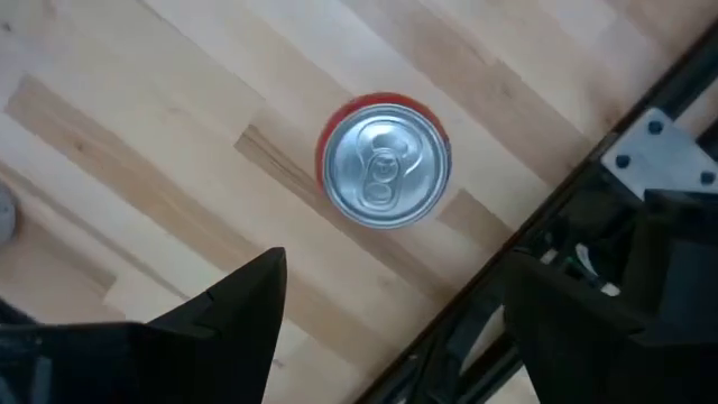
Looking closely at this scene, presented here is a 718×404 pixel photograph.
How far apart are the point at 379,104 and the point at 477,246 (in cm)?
17.5

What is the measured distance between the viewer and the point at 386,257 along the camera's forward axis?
29.1 centimetres

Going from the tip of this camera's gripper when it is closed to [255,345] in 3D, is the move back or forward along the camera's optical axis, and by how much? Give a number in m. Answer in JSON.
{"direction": "back", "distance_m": 0.030}

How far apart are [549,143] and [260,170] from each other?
0.217 m

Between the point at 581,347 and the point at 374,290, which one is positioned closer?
the point at 581,347

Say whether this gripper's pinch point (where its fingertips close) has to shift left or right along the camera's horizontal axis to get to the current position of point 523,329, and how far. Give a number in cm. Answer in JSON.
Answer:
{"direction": "right", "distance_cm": 3.0}

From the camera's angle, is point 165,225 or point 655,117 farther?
point 165,225

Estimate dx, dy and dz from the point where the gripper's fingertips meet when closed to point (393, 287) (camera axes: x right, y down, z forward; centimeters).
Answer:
(1.3, 5.0, 18.7)

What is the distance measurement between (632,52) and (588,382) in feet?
0.897

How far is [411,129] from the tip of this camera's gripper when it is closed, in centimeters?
6.5

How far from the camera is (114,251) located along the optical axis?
0.968 feet

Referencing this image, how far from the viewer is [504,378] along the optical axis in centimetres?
28.2

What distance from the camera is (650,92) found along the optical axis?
254 mm

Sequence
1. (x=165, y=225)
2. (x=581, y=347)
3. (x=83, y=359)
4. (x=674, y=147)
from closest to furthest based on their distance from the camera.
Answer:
(x=83, y=359), (x=581, y=347), (x=674, y=147), (x=165, y=225)

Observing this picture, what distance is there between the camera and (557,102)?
0.861 ft

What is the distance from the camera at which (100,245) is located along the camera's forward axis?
294 mm

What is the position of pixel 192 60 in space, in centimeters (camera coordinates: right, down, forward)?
(-12.5, -10.5, 26.4)

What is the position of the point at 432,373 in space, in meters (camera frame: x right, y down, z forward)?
(0.051, 0.126, 0.270)

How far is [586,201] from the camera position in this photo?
228mm

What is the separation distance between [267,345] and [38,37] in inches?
12.48

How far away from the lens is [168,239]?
0.292 m

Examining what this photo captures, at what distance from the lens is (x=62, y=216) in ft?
0.950

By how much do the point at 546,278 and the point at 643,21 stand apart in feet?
0.871

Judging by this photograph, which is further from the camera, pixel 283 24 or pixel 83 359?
pixel 283 24

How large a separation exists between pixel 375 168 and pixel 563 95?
0.614 ft

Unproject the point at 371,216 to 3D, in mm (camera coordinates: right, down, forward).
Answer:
(4, 5, 159)

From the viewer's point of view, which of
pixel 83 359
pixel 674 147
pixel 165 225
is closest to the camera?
pixel 83 359
